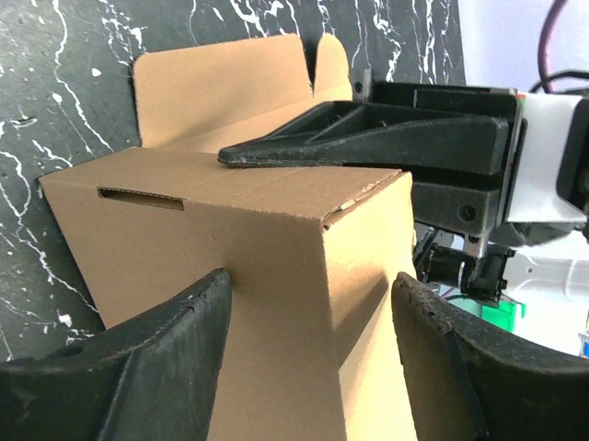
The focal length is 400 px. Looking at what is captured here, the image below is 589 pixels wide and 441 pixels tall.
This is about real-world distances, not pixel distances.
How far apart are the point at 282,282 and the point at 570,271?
478 mm

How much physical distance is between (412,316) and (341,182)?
5.8 centimetres

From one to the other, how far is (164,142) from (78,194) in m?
0.09

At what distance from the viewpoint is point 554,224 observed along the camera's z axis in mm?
182

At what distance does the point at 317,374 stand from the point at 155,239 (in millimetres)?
87

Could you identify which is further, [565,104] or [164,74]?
[164,74]

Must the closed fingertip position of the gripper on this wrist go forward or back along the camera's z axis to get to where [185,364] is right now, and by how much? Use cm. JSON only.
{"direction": "back", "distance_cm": 5.3}

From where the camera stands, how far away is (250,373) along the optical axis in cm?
15.9

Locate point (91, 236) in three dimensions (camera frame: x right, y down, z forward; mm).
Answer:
(-102, 8, 205)

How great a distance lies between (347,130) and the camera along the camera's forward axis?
0.20m

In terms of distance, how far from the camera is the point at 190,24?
0.27 metres

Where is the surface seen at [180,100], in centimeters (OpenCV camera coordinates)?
(-7.7, -8.2, 27.7)

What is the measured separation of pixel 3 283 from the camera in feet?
0.71

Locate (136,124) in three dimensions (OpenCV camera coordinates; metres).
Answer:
(-0.099, -0.061, 0.257)

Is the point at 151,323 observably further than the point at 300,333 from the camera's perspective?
No

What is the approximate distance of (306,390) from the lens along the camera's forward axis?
143mm

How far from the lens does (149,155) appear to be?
22.7 cm

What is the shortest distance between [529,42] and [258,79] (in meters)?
0.51

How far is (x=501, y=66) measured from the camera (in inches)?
25.33

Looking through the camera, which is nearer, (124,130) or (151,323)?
(151,323)

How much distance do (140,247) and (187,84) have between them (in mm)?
145

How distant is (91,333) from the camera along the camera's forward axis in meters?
0.26

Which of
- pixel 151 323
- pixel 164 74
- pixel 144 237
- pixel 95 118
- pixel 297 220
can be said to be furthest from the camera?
pixel 164 74

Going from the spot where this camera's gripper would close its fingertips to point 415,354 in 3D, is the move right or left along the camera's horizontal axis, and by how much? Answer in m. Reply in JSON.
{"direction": "right", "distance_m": 0.028}

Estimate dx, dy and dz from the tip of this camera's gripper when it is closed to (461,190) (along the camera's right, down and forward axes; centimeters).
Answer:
(6.6, -3.2, 1.8)

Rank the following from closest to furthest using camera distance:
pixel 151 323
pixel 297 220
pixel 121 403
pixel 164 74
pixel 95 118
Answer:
pixel 121 403, pixel 151 323, pixel 297 220, pixel 95 118, pixel 164 74

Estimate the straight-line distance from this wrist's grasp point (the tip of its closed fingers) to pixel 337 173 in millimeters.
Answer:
41
